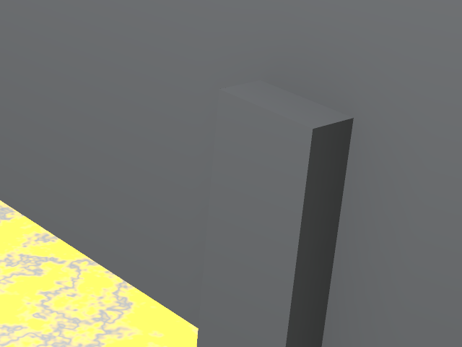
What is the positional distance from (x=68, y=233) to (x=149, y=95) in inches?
4.83

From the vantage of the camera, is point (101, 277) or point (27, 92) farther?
point (101, 277)

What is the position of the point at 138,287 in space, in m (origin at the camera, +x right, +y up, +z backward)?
(-0.050, -0.062, -0.587)

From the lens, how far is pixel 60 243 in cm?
92.9

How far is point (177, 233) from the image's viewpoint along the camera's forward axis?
0.552 meters

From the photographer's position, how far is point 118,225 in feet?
1.932

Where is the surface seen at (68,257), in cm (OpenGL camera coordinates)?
(-13.6, -7.0, -90.7)

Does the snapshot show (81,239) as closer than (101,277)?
Yes

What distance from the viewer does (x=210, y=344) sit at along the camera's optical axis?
0.508m

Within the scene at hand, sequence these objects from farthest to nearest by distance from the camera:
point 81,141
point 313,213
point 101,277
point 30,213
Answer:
point 101,277, point 30,213, point 81,141, point 313,213

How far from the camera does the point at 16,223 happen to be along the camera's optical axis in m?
0.958

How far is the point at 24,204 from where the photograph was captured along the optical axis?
2.153 feet

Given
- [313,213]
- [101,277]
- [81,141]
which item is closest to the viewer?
[313,213]

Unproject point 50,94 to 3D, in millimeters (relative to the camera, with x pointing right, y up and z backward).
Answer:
(-101, 45, -610)

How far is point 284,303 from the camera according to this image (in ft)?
1.523

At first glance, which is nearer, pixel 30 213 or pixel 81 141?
pixel 81 141

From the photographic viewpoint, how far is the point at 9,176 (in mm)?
662

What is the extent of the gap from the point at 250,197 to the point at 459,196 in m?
0.093

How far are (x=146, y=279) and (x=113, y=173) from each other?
0.194 feet

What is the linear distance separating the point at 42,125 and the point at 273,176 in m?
0.214

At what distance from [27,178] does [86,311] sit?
209 mm

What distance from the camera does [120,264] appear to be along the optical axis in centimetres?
59.5

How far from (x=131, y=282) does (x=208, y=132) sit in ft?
0.380
